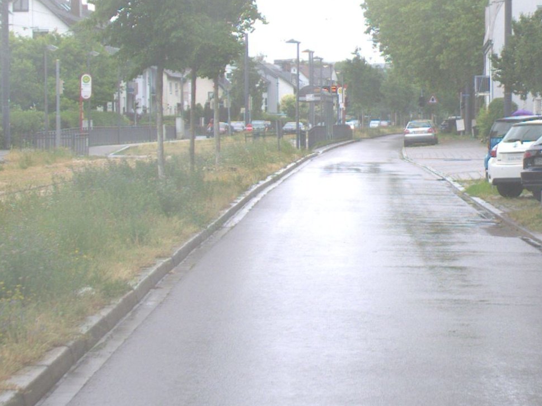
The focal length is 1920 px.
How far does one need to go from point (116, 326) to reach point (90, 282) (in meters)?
1.33

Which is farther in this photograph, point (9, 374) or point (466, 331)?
point (466, 331)

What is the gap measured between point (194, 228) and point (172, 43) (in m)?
7.48

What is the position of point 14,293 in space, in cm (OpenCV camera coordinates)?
(-176, 62, 1328)

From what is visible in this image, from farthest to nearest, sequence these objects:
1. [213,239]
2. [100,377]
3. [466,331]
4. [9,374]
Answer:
1. [213,239]
2. [466,331]
3. [100,377]
4. [9,374]

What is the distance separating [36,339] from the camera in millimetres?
11421

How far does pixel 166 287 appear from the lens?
16.9 metres

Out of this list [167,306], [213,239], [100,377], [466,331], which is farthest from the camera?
[213,239]

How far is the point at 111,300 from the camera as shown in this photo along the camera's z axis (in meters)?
14.3

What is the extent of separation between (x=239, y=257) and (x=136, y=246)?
178cm

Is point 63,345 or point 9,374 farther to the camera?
point 63,345

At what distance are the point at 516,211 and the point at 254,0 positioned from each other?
7322 millimetres

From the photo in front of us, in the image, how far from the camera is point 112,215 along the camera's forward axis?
2249 centimetres

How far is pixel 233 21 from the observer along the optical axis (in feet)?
118

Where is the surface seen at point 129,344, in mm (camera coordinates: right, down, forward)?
(-945, 943, 12918)

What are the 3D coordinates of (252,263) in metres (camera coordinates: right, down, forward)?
(-0.19, 0.63, 20.27)

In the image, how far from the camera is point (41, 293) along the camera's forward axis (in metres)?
13.4

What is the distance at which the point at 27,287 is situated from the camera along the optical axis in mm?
13452

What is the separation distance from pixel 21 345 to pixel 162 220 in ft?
38.7

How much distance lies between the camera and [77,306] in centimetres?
1334

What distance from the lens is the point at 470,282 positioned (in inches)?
707

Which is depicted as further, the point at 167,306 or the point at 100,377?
the point at 167,306

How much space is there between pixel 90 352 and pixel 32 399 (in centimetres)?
224
